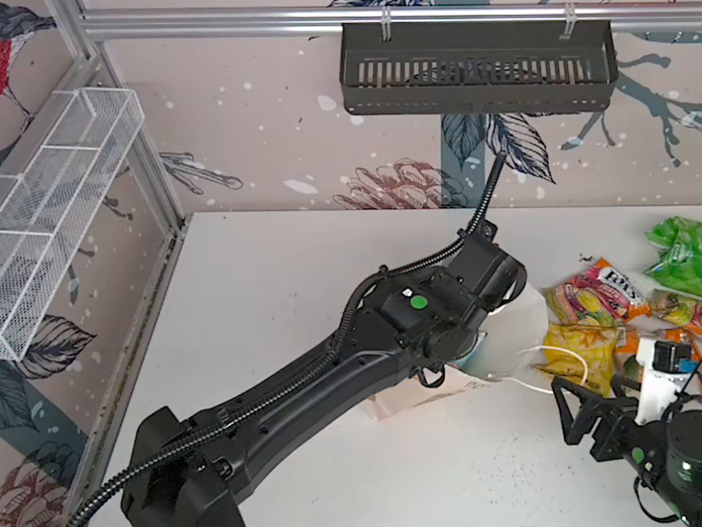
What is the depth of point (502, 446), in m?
0.922
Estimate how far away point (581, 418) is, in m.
0.656
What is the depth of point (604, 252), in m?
1.147
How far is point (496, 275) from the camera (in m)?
0.605
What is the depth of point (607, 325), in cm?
102.6
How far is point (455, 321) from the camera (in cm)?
55.4
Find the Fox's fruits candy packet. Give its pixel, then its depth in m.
(603, 293), 1.062 m
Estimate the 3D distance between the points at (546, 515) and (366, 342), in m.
0.488
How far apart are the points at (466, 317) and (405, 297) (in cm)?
6.9
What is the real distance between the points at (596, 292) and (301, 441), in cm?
70.3
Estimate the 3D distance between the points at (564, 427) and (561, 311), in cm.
39.6
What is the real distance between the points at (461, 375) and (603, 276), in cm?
45.4
